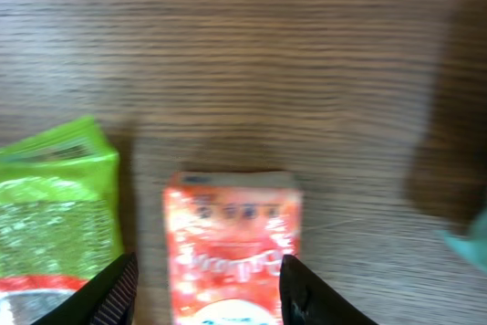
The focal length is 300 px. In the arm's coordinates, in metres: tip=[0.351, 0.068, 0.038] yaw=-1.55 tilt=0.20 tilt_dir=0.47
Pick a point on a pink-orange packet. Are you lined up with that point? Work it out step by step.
Pink-orange packet: pixel (232, 211)
Where the gripper would land: (212, 237)
Gap right in the image ≈ 0.007 m
Gap up in the image ≈ 0.011 m
Image right, in the arm's axes = (cos(yaw), sin(yaw)) = (cos(-1.55), sin(-1.55)) = (0.021, -1.000)
Image up, in the arm's axes = (-sin(yaw), cos(yaw)) = (1.000, 0.021)
Move = gap right * image right + gap up * image up = 0.007 * (0.021, -1.000) + 0.011 * (1.000, 0.021) = (0.011, -0.007) m
New position = tip + move = (0.351, 0.068) + (0.011, -0.007) = (0.362, 0.061) m
Length of the move = sqrt(0.011^2 + (-0.007)^2) = 0.013 m
Lined up (within 0.02 m)? 0.013 < 0.02, so yes
